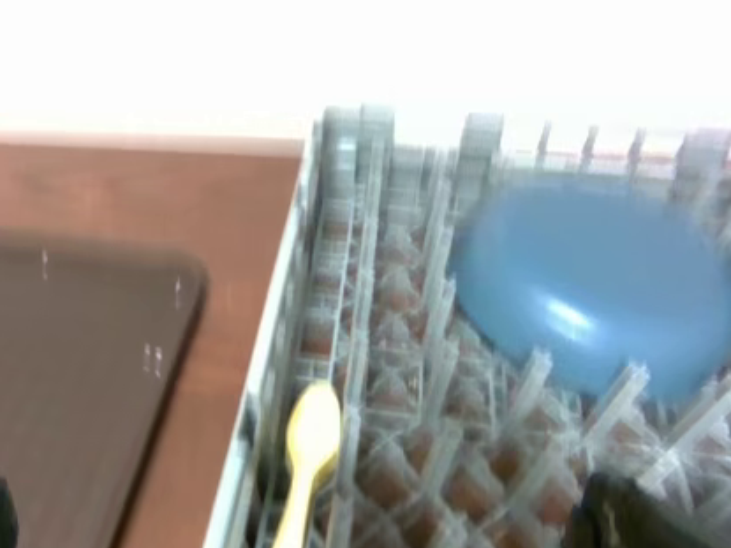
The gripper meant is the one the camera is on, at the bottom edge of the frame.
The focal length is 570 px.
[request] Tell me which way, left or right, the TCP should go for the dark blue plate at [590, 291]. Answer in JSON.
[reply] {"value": "right"}
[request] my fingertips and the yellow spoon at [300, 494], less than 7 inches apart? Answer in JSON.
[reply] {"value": false}
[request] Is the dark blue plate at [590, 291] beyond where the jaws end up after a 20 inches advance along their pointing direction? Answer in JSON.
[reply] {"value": false}
